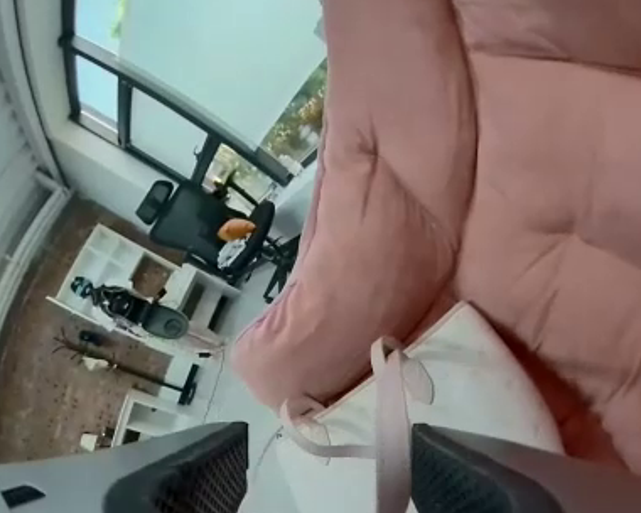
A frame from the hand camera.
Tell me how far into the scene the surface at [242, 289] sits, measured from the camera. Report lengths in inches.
The surface at [242, 289] sits about 122 inches away.

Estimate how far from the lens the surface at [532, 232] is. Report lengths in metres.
0.21 metres or so.

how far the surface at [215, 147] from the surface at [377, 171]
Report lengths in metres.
Roughly 2.18 metres in a straight line.

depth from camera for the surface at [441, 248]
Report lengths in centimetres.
30 centimetres from the camera.

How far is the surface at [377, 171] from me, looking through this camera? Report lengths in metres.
Close to 0.30 metres.

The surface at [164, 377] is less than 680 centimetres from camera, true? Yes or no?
yes

